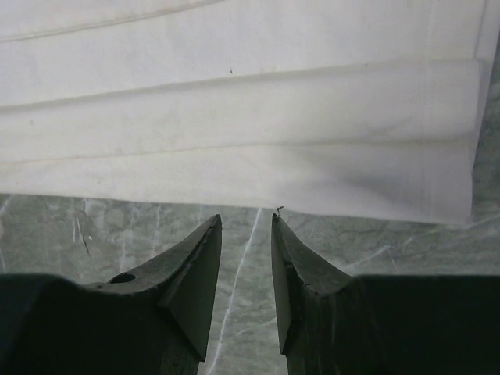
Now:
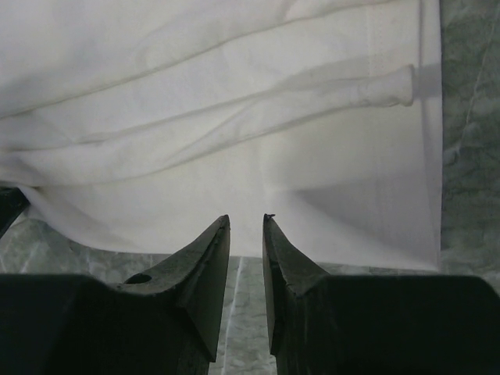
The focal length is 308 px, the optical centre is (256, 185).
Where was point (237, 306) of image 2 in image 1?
[254, 244]
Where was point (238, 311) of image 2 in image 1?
[254, 249]
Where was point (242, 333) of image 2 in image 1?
[255, 272]
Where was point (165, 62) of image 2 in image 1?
out of view
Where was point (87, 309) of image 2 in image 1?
on the gripper
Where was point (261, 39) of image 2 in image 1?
out of view
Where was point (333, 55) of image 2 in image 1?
out of view
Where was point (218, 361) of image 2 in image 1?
[224, 302]
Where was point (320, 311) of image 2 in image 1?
on the gripper
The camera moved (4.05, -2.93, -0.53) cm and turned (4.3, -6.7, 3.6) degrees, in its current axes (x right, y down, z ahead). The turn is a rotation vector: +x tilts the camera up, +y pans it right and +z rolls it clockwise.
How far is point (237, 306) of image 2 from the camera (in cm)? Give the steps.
Same point in image 1: (254, 244)
Lens distortion: small
With the camera's turn undone = (254, 244) rotated by (-4.3, 6.7, -3.6) degrees = (295, 268)
Parallax in x = 295 - 237 = 58 px
Pixels from centre = 295 - 256 = 39 px
Depth = (focal length * move right - pixels from centre * move ahead) / parallax = (308 * 4.05 - 39 * (-0.53)) / 58 = (1247.4 - (-20.67)) / 58 = 1268.07 / 58 = 21.9 cm
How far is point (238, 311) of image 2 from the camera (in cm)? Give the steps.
Same point in image 1: (254, 249)
Lens distortion: small
With the camera's turn undone = (254, 249) rotated by (-4.3, 6.7, -3.6) degrees = (295, 273)
Parallax in x = 295 - 238 = 57 px
Pixels from centre = 295 - 256 = 39 px
Depth = (focal length * move right - pixels from centre * move ahead) / parallax = (308 * 4.05 - 39 * (-0.53)) / 57 = (1247.4 - (-20.67)) / 57 = 1268.07 / 57 = 22.2 cm
